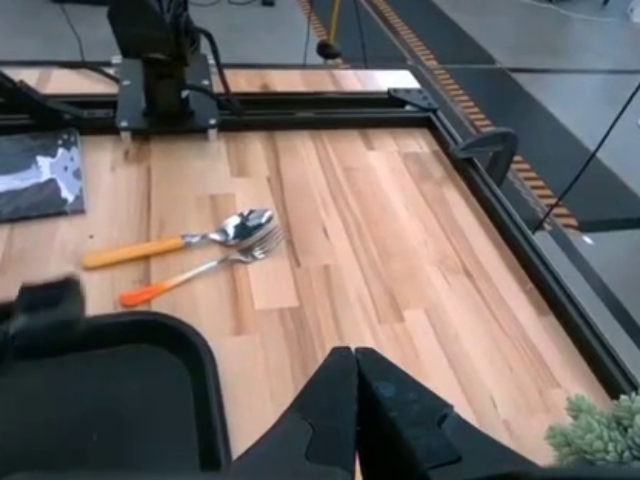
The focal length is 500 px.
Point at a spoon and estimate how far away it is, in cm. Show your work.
Location: (243, 228)
Edge pixels: (94, 269), (272, 219)
Apparent size = √((272 − 94)² + (269 − 219)²) = 185 px
True size ≈ 18.0 cm
Depth = focal length × true size ÷ apparent size = 500 × 18.0 ÷ 185 = 48.6 cm
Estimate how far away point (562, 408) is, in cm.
42.3
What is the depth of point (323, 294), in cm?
48.1
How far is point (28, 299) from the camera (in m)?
0.274
